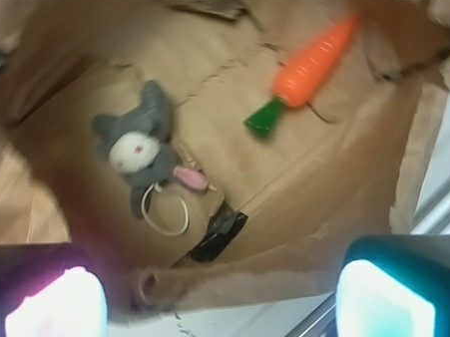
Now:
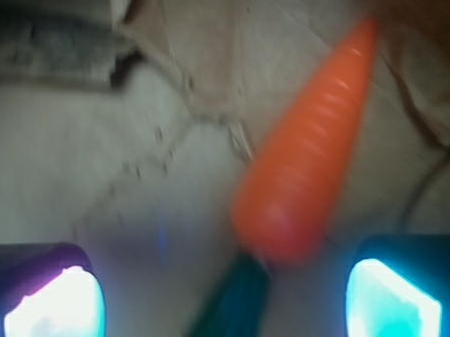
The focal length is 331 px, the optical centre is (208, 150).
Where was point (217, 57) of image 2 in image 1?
[280, 19]
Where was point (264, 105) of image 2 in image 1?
[297, 45]
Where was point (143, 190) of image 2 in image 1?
[235, 72]
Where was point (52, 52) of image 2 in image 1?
[212, 2]
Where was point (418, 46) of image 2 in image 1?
[375, 29]
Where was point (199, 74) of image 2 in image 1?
[270, 25]
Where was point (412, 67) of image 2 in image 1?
[372, 39]
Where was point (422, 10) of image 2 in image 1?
[378, 12]
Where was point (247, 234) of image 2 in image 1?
[279, 89]
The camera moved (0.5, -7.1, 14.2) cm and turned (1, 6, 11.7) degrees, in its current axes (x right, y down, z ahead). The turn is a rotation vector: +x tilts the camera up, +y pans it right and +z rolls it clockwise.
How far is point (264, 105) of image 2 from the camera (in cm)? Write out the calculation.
In image 1: (297, 45)
Lens distortion: small
With the camera's turn undone = (297, 45) rotated by (-1, -6, -11.7) degrees = (239, 41)
Parallax in y = 41 − 105 = -64 px
Pixels from centre = 41 − 150 = -109 px
Depth = (focal length × move down − pixels from centre × move ahead) ÷ parallax = (331 × (-7.1) − (-109) × 14.2) ÷ (-64) = (-2350.1 − (-1547.8)) ÷ (-64) = -802.3 ÷ (-64) = 12.5 cm
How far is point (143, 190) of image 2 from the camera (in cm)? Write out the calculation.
In image 1: (235, 72)
Lens distortion: small
With the camera's turn undone = (235, 72) rotated by (-1, -6, -11.7) degrees = (185, 78)
Parallax in y = 78 − 190 = -112 px
Pixels from centre = 78 − 150 = -72 px
Depth = (focal length × move down − pixels from centre × move ahead) ÷ parallax = (331 × (-7.1) − (-72) × 14.2) ÷ (-112) = (-2350.1 − (-1022.4)) ÷ (-112) = -1327.7 ÷ (-112) = 11.9 cm
